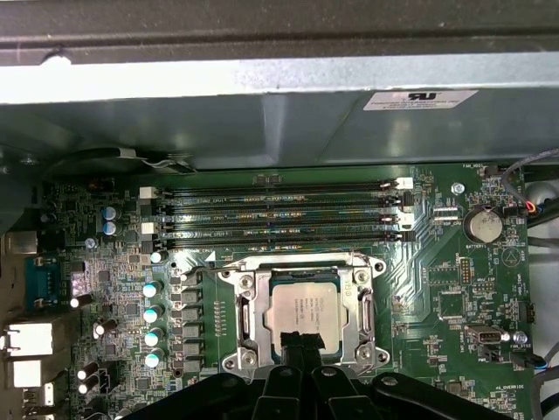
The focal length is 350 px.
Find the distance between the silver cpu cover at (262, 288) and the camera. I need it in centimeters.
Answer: approx. 20.4cm
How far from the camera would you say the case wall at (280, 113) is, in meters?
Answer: approx. 0.114m
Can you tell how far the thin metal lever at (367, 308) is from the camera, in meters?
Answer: approx. 0.206m
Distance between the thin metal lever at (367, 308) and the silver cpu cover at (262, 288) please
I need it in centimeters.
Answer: approx. 6.4cm
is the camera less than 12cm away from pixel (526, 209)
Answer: no
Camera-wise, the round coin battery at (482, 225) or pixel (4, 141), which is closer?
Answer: pixel (4, 141)
